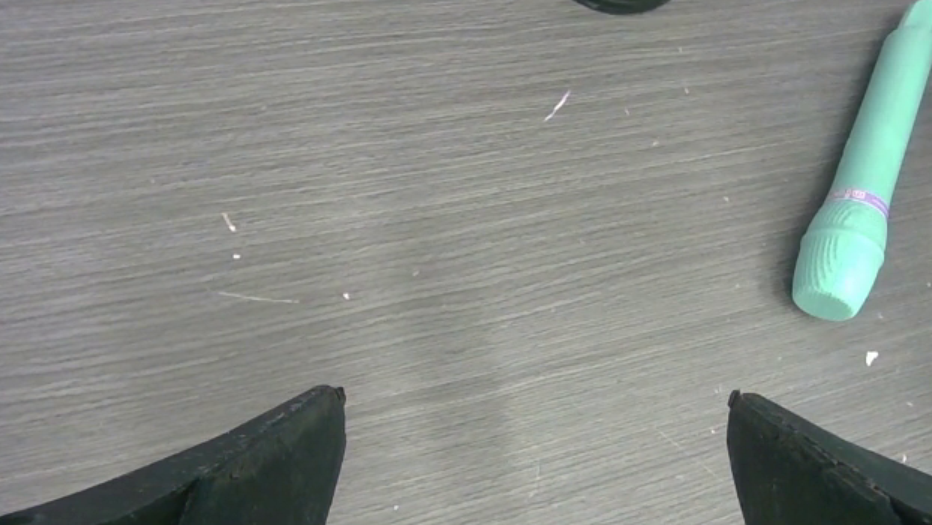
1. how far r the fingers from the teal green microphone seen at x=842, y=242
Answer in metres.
0.270 meters
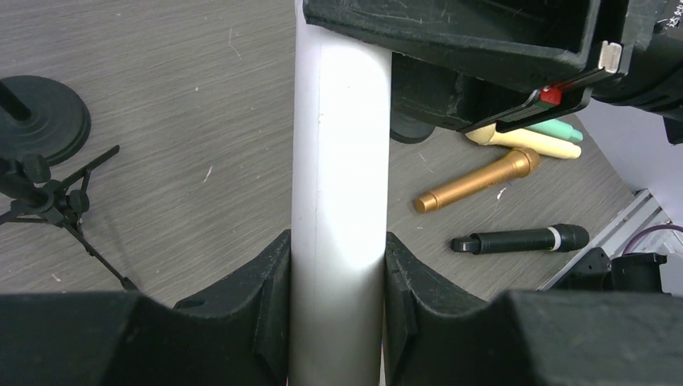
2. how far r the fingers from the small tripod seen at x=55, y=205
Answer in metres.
0.289 meters
